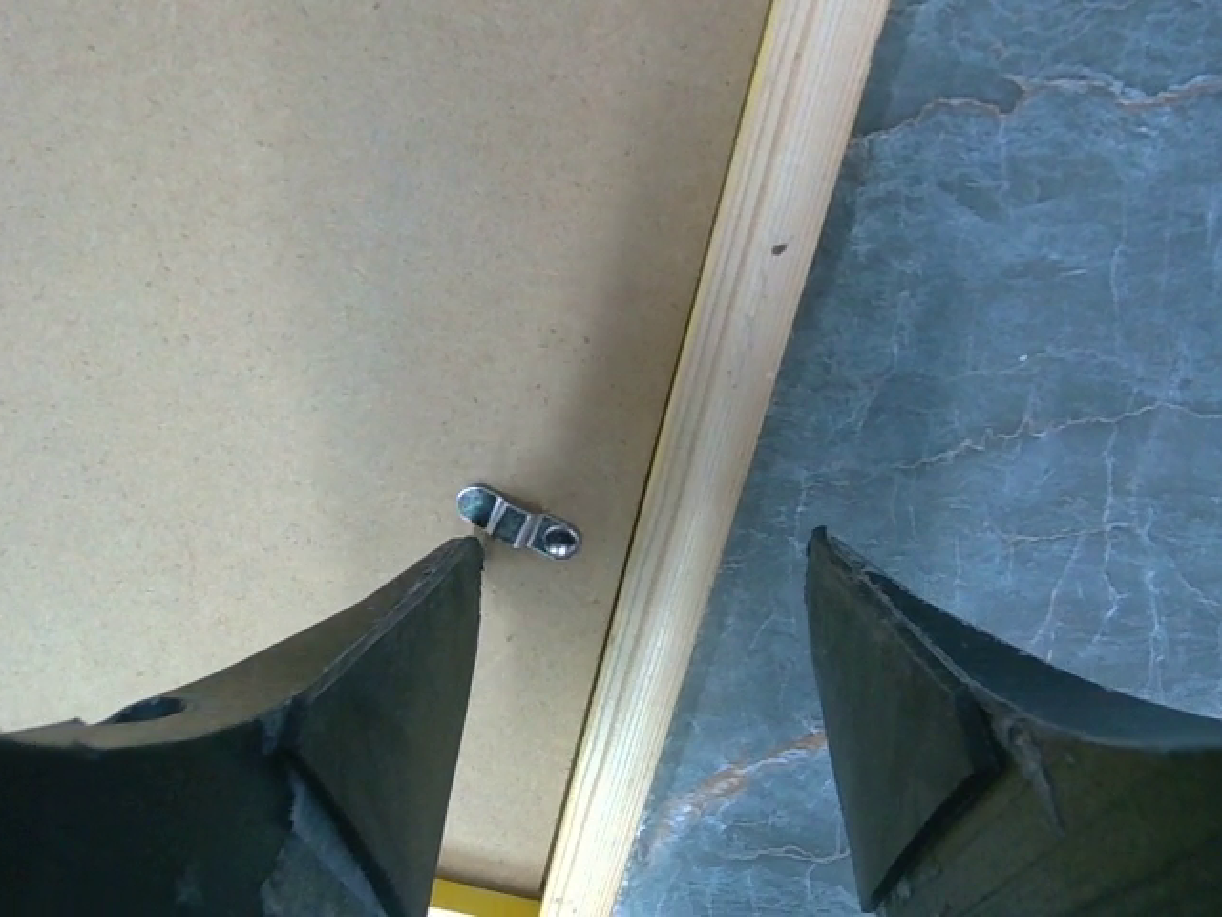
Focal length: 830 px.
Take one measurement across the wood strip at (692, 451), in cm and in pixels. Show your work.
Physical size: about 1.7 cm
Endpoints: (657, 441), (747, 467)
Size in pixels = sqrt((747 - 657)^2 + (467 - 441)^2) = 94 px
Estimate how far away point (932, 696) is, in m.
0.08
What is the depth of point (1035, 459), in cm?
15.5
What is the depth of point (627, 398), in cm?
15.1
